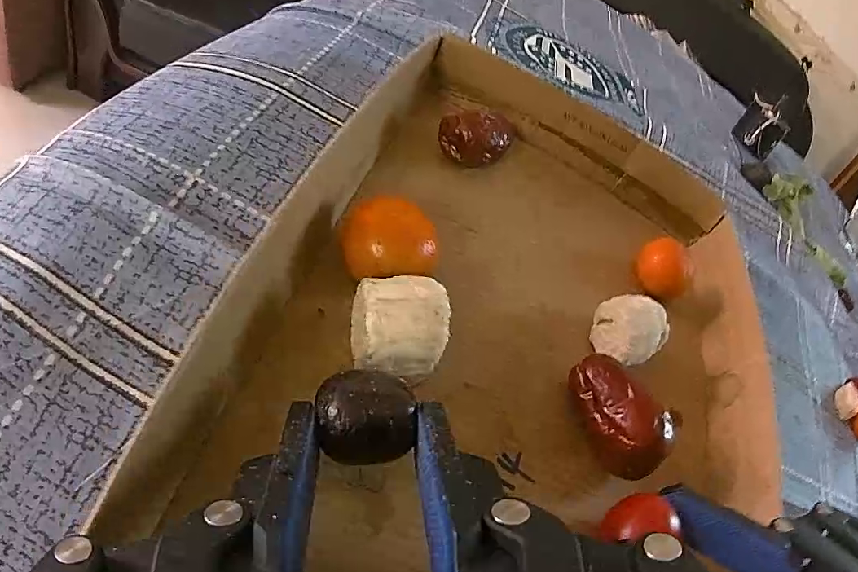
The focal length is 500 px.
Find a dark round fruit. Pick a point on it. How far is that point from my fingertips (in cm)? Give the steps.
Where the fingertips would meet: pixel (367, 415), depth ≈ 13.1 cm
Dark round fruit: pixel (365, 417), depth ≈ 11.2 cm
Ahead = object depth - fingertip depth = 11.2 - 13.1 = -1.9 cm
Right of the fingertips ≈ 0.0 cm
Down from the fingertips ≈ -0.4 cm
Distance = √(ahead² + right² + down²) = √((-1.9)² + 0.0² + (-0.4)²) = 1.9 cm
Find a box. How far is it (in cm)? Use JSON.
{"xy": [239, 274], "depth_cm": 12.2}
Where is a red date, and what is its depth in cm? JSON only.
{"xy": [618, 417], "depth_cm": 14.6}
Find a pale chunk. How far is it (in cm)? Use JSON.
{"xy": [400, 324], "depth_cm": 13.6}
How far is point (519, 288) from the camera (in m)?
0.197
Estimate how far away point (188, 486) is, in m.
0.118
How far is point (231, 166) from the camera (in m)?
0.183
